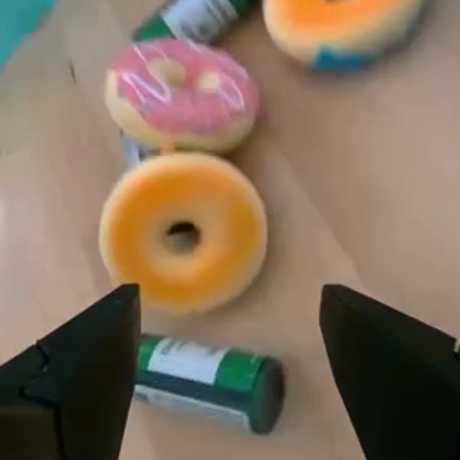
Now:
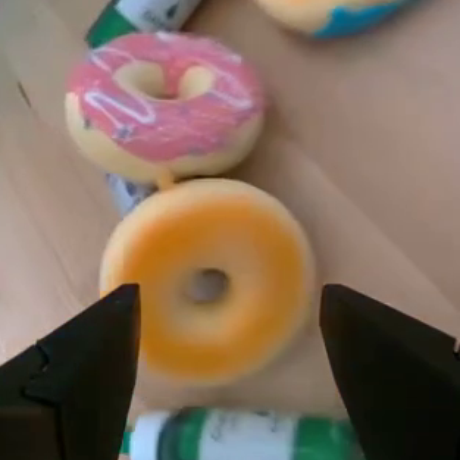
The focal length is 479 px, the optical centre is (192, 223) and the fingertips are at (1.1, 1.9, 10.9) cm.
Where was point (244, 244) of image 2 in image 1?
[215, 207]
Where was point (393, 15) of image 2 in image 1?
[370, 64]
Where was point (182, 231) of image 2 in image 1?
[171, 186]
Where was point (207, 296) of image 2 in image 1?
[182, 244]
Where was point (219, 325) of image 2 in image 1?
[187, 267]
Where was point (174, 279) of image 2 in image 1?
[157, 224]
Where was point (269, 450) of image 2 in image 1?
[202, 366]
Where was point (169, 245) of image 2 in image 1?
[159, 195]
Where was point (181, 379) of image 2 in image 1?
[151, 303]
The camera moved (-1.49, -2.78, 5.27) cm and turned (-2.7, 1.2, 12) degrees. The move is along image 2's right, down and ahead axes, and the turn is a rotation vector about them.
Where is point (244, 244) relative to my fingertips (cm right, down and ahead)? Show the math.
In image 1: (215, 207)
Lens distortion: small
With the camera's turn undone = (215, 207) rotated by (2.7, -1.2, -12) degrees = (199, 181)
Shift in y = 181 - 244 = -63 px
Pixels from centre = 181 - 223 = -42 px
Depth = (focal length × move down - pixels from centre × move ahead) / shift = (479 × (-2.78) - (-42) × 5.27) / (-63) = (-1331.62 - (-221.34)) / (-63) = -1110.28 / (-63) = 17.6 cm
Right of the camera = (x - centre x) × depth / focal length = (244 - 192) × 17.6 / 479 = 1.9 cm
Down from the camera = (y - centre y) × depth / focal length = (244 - 223) × 17.6 / 479 = 0.8 cm
Offset = (right, down, depth) - fingertips = (1.9, 0.8, 17.6) - (1.1, 1.9, 10.9) = (0.8, -1.1, 6.7) cm
If I closed now, would that point be between the fingertips? no
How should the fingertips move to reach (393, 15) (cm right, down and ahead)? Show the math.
In image 1: (370, 64)
Lens distortion: small
With the camera's turn undone = (370, 64) rotated by (2.7, -1.2, -12) degrees = (322, 7)
Shift in x = 322 - 393 = -71 px
Pixels from centre = 322 - 192 = 130 px
Depth = (focal length × move right - pixels from centre × move ahead) / shift = (479 × (-1.49) - 130 × 5.27) / (-71) = (-713.71 - 685.1) / (-71) = -1398.81 / (-71) = 19.7 cm
Right of the camera = (x - centre x) × depth / focal length = (393 - 192) × 19.7 / 479 = 8.3 cm
Down from the camera = (y - centre y) × depth / focal length = (15 - 223) × 19.7 / 479 = -8.6 cm
Offset = (right, down, depth) - fingertips = (8.3, -8.6, 19.7) - (1.1, 1.9, 10.9) = (7.2, -10.5, 8.8) cm
If I closed now, would that point be between the fingertips? no
